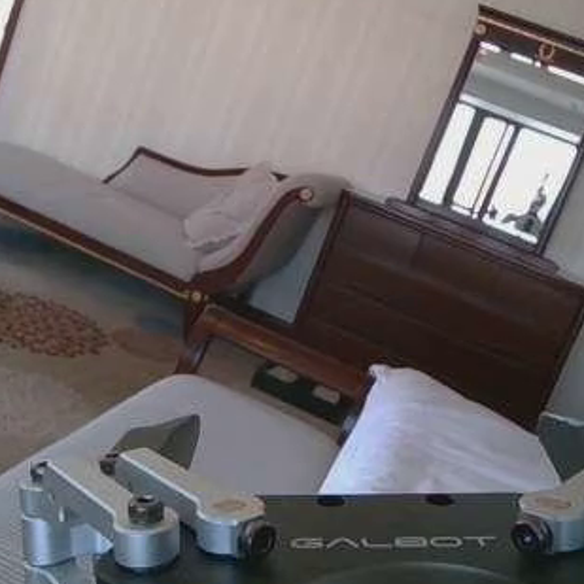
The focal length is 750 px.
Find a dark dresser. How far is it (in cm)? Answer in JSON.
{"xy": [416, 292], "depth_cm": 324.8}
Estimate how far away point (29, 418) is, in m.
2.178
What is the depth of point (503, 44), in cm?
350.4
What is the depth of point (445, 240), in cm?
320.8
